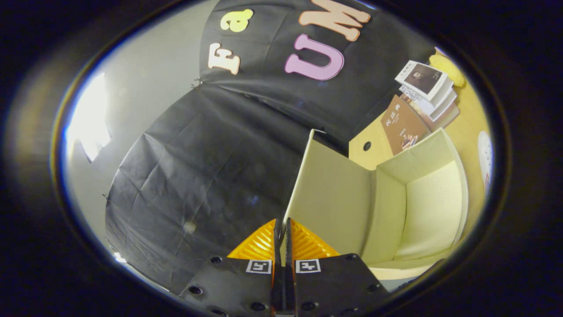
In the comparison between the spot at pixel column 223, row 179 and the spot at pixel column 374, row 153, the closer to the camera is the spot at pixel column 374, row 153.
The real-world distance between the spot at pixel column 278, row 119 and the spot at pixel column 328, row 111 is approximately 368 millimeters.
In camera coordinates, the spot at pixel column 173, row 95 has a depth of 973 millimeters.
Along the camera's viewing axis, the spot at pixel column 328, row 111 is 935 millimeters out.
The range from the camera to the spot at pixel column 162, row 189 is 559 millimeters.
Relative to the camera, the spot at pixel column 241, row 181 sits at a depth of 727 millimeters.
